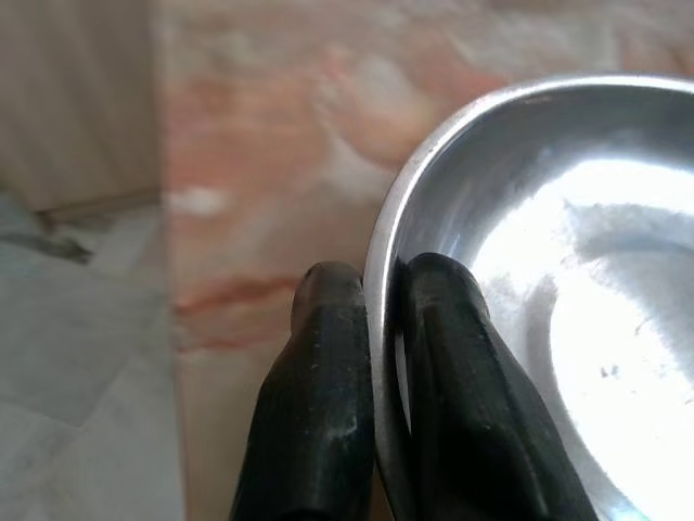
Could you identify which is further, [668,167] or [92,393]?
[92,393]

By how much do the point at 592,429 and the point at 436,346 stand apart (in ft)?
0.231

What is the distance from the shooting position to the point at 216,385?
0.414ft

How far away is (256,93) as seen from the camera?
8.84 inches

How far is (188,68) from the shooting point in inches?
9.52

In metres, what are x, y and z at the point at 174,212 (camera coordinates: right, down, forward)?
(-0.070, -0.018, 0.172)

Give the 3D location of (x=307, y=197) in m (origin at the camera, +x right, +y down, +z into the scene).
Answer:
(-0.017, -0.024, 0.176)

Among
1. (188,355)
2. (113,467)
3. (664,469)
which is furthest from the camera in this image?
(113,467)

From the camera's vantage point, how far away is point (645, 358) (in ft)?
0.387

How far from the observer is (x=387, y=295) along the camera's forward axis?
87mm

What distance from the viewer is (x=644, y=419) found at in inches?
4.32

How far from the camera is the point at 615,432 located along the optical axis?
108mm

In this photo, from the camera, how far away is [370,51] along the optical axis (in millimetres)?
254

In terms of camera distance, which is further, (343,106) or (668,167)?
(343,106)

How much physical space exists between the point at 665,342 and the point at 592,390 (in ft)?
0.090

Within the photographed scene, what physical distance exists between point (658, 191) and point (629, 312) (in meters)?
0.048

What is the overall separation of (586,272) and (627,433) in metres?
0.047

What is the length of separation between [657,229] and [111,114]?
102.3 centimetres

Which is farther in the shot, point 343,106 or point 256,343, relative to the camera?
point 343,106

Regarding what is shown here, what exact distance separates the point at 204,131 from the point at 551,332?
16.9cm

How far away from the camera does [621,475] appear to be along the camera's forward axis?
0.103 m

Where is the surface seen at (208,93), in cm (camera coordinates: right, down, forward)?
(-7.3, -8.4, 22.5)

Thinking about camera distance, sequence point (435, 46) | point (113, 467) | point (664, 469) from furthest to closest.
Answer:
1. point (113, 467)
2. point (435, 46)
3. point (664, 469)
